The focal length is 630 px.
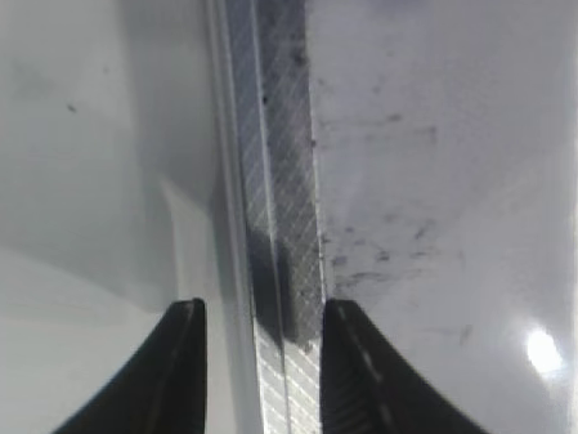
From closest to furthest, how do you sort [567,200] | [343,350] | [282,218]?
[343,350]
[282,218]
[567,200]

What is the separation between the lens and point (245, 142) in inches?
4.50

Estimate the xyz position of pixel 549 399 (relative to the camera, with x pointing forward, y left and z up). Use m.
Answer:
(0.156, -0.061, -0.043)

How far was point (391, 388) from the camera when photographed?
88mm

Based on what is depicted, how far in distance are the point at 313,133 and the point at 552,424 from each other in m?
0.097

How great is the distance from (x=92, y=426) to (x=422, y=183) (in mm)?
78

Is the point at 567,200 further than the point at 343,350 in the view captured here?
Yes

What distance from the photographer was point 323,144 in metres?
0.118

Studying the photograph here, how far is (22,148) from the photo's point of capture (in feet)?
0.351

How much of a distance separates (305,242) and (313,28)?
4.0cm

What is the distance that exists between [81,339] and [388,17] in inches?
3.27

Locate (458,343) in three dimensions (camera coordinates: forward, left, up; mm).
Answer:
(142, -37, -27)

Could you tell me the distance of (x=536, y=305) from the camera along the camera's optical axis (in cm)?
14.6

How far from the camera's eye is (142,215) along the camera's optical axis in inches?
4.63

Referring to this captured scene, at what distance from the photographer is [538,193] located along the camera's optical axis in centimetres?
13.7

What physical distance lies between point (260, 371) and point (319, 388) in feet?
0.047

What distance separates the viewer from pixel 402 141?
4.83 inches

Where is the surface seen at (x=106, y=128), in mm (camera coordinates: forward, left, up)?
(110, 33, 16)

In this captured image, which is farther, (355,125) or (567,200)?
(567,200)

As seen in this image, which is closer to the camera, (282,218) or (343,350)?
(343,350)

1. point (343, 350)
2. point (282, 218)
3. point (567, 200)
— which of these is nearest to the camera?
point (343, 350)

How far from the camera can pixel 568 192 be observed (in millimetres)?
139

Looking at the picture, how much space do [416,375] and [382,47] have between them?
2.28 inches
